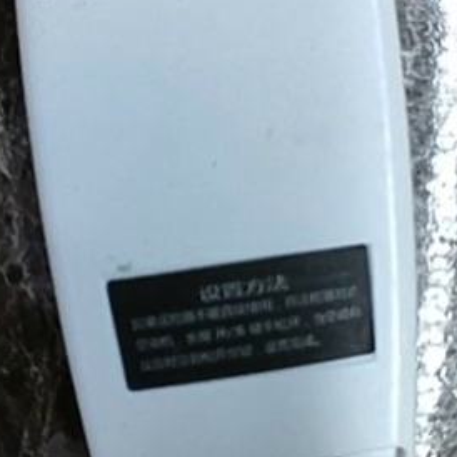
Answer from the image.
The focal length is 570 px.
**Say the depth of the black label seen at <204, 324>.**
Somewhere near 8.0 cm.

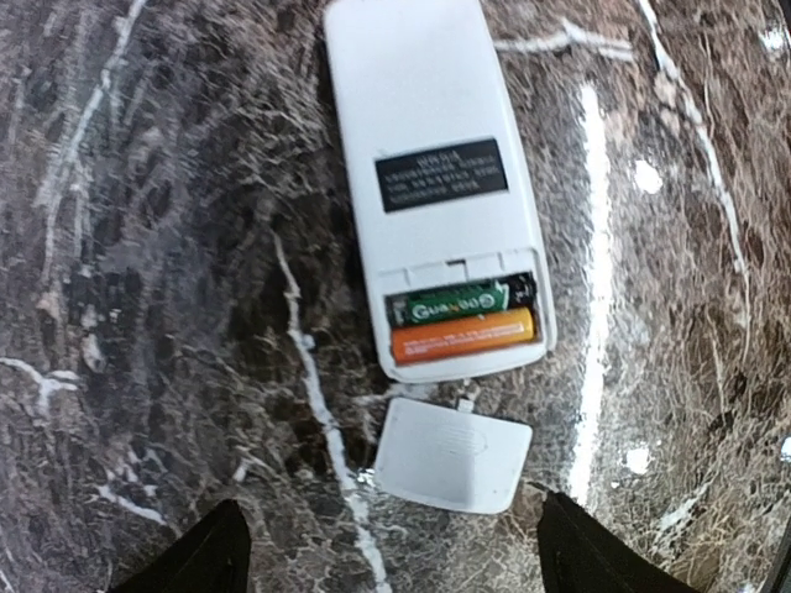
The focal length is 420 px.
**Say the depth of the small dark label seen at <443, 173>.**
Somewhere near 11.8 cm.

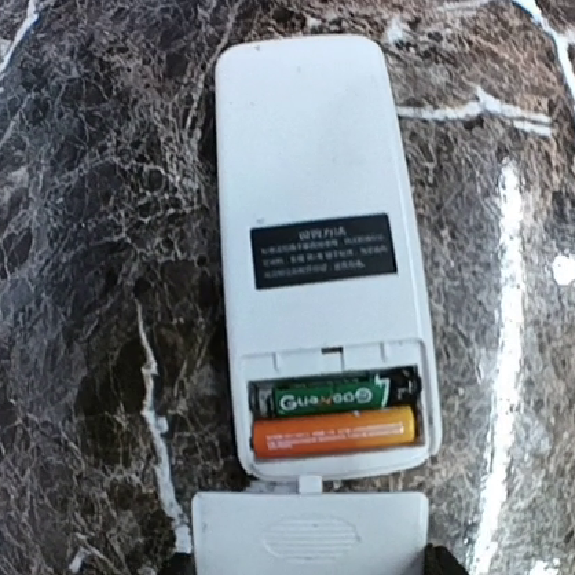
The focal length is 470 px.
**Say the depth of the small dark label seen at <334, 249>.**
Somewhere near 12.1 cm.

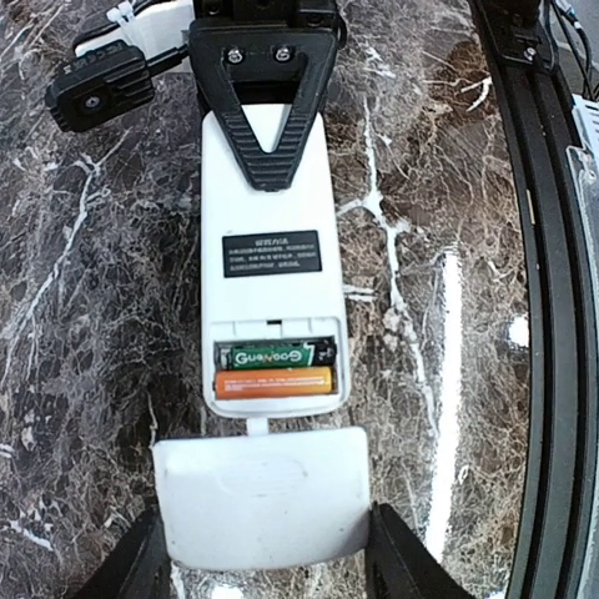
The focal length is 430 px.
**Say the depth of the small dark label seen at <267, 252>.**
Somewhere near 16.0 cm.

